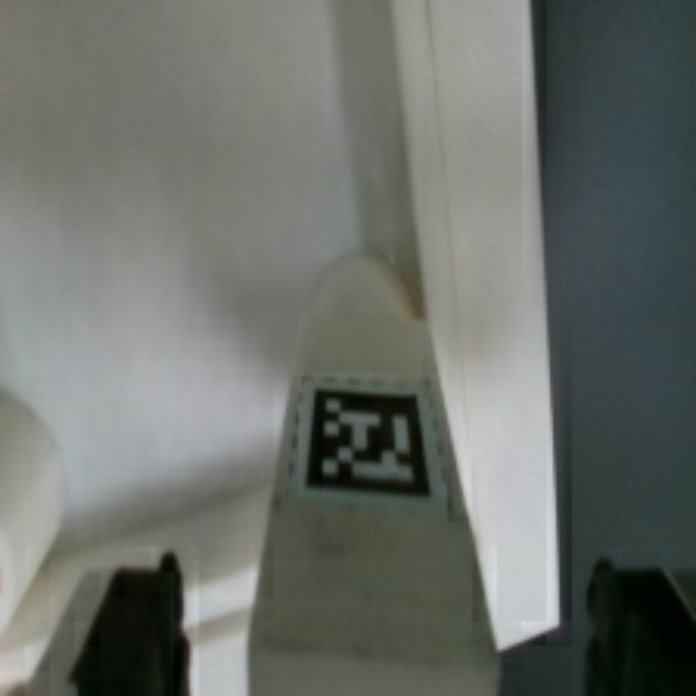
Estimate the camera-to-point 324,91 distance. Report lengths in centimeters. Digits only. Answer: 12.8
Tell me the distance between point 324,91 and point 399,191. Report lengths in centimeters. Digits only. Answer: 2.5
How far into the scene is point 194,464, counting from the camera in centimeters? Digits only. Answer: 15.1
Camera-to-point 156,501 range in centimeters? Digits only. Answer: 15.4
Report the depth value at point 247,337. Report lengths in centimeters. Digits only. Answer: 14.3
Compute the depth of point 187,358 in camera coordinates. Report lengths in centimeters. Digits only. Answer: 14.4
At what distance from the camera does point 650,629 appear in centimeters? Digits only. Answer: 7.2
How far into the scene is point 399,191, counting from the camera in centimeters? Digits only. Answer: 13.3
